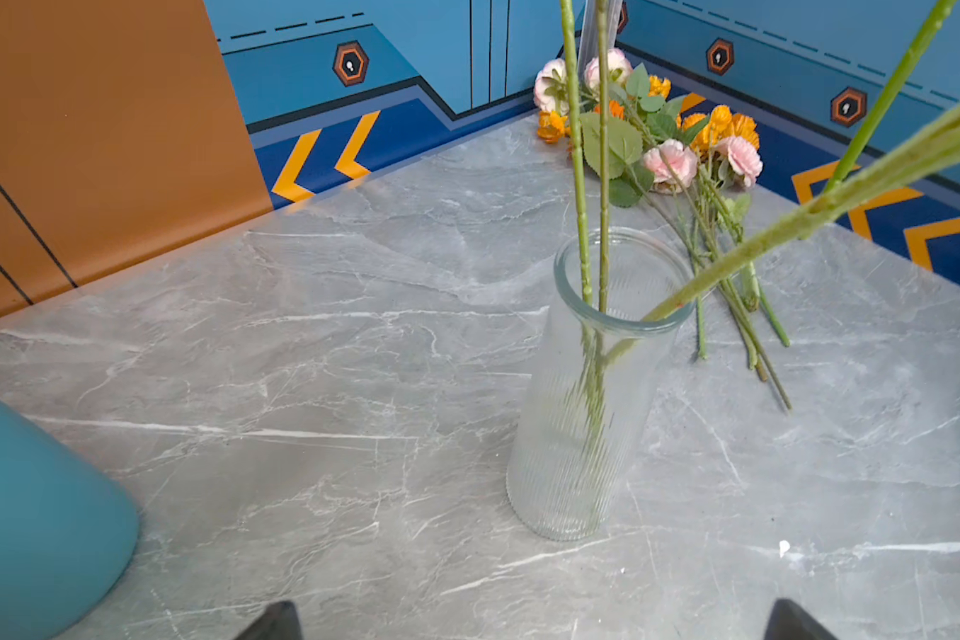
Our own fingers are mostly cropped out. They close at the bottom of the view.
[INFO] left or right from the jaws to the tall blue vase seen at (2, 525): left
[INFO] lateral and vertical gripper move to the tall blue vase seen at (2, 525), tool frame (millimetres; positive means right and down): -254, 84
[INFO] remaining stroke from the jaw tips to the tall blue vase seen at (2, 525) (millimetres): 112
